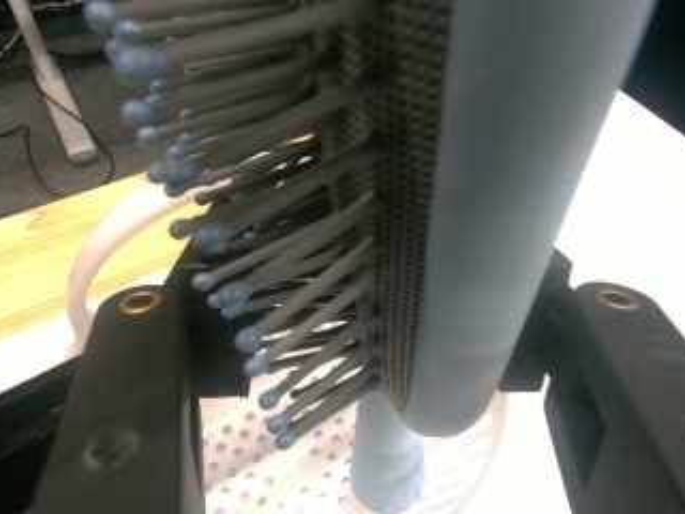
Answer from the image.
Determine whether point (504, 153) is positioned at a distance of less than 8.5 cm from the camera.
yes
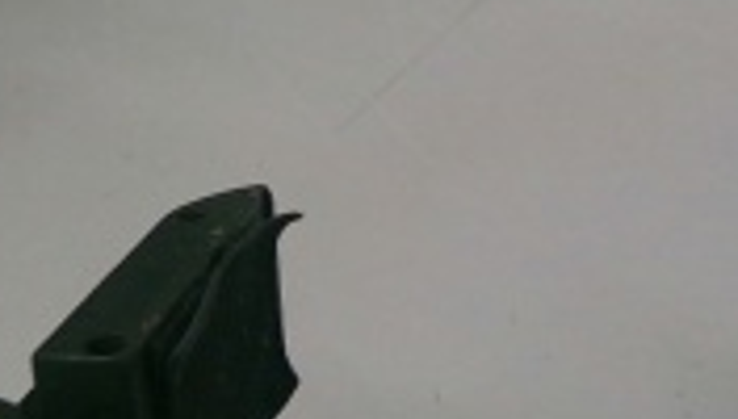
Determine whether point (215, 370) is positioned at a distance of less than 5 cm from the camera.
no
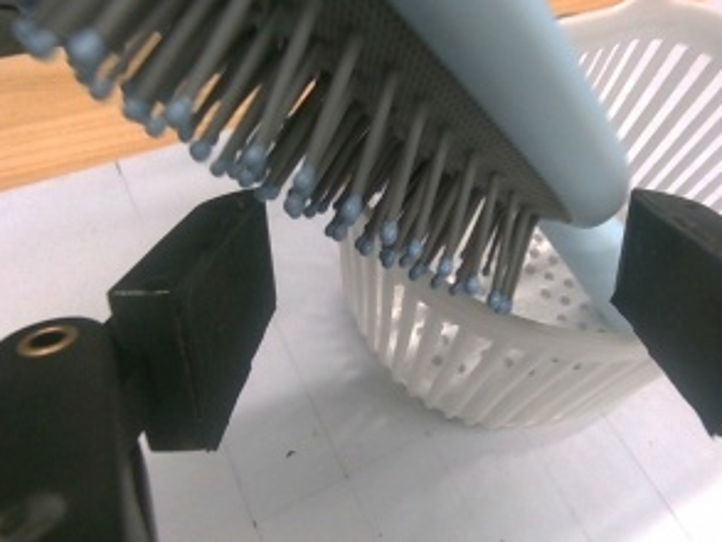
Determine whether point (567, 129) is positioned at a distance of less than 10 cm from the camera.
yes
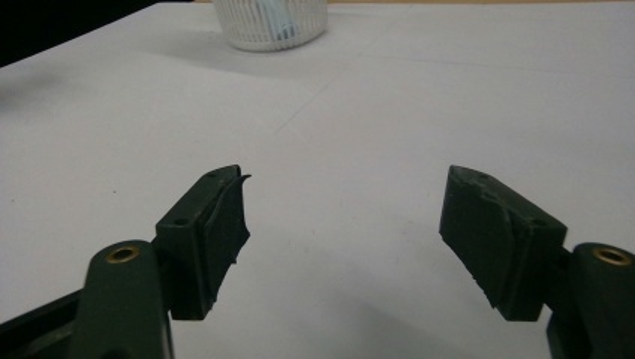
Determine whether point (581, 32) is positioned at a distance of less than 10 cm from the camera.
no
